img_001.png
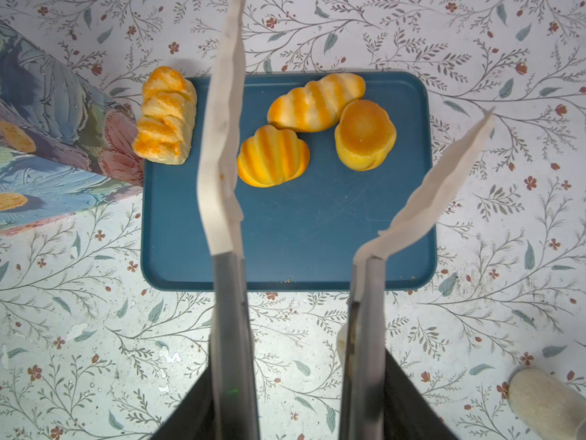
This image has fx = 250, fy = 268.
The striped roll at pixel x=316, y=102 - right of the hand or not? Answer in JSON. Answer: {"value": true}
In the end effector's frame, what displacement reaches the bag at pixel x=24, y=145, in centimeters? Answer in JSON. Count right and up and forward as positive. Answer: {"right_cm": -22.2, "up_cm": 4.5, "forward_cm": 13.9}
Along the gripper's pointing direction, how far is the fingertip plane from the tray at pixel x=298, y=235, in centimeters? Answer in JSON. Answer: {"value_cm": 21.4}
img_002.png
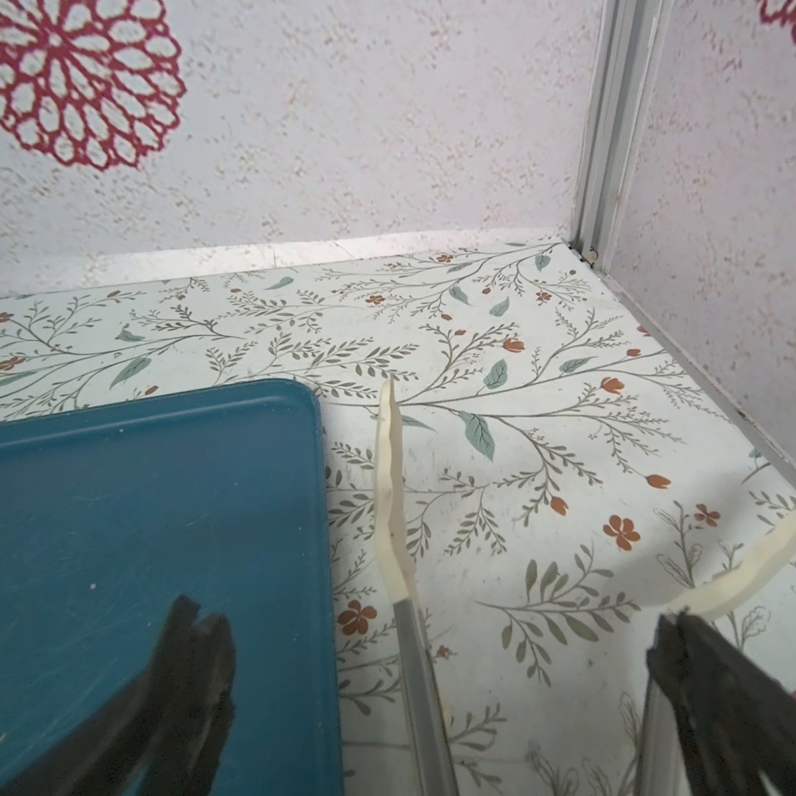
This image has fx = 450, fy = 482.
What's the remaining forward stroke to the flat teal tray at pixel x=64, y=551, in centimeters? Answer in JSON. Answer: {"value_cm": 8.8}
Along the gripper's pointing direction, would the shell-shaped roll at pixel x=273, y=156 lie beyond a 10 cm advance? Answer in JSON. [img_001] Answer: {"value": true}
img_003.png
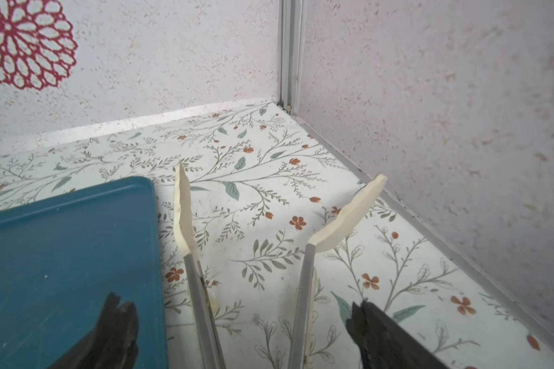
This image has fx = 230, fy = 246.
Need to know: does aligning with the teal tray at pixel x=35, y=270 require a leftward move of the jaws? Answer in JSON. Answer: {"value": true}
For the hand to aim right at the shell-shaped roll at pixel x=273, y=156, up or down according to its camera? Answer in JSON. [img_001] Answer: {"value": "up"}
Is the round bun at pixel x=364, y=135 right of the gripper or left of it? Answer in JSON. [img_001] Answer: {"value": "right"}
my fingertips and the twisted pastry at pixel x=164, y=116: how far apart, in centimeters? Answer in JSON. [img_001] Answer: {"value_cm": 31.6}
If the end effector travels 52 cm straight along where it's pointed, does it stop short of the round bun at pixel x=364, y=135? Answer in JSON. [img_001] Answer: {"value": false}
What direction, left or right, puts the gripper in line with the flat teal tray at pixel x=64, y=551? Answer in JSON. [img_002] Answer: {"value": "left"}
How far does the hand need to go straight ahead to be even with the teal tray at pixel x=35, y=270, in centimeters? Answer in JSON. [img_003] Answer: {"value_cm": 9.1}
